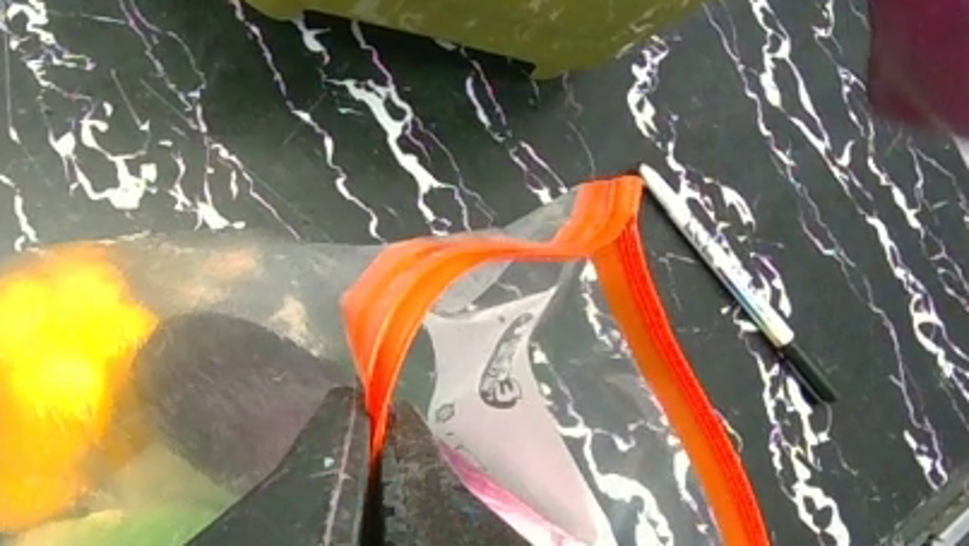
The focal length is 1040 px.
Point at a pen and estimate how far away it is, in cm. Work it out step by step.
Pixel: (722, 263)
Endpoints: (645, 166), (832, 401)
Size in the image = √((832 - 645)² + (401 - 166)²) = 300 px
True size ≈ 16.2 cm
Depth = focal length × true size / size in the image = 1040 × 16.2 / 300 = 56.2 cm
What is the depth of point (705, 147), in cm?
57.1
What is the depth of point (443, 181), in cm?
48.5
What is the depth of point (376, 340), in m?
0.14
